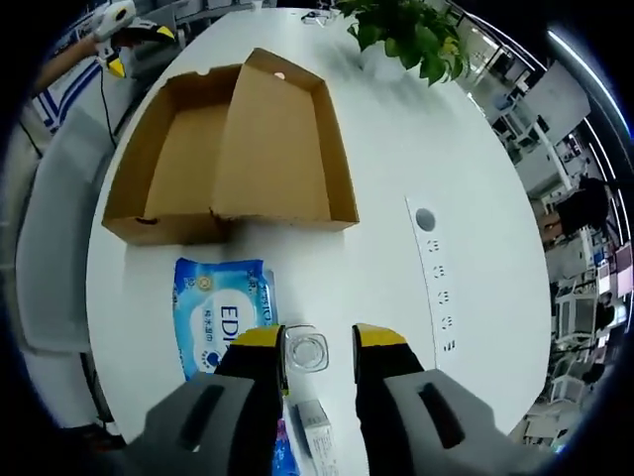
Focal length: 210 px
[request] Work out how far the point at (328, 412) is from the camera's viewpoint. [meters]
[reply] 0.196 m from the camera.
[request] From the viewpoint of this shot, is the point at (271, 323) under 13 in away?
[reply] Yes
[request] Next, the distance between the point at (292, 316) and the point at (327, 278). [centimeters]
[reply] Approximately 6.4 cm.
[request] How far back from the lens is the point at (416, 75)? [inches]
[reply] That's 20.7 in.
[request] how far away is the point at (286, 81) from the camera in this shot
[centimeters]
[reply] About 30.9 cm.
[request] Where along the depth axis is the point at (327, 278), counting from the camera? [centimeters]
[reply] 25.6 cm, roughly.
